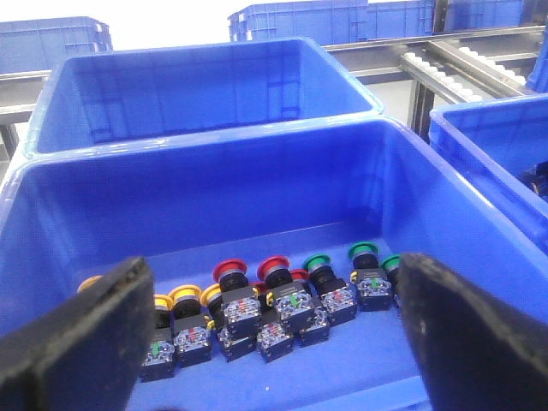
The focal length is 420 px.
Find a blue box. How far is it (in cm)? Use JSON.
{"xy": [113, 98], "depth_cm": 73.5}
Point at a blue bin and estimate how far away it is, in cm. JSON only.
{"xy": [297, 192], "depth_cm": 53.9}
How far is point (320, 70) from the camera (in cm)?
69.2
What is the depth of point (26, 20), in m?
1.269
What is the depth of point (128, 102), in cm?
74.4
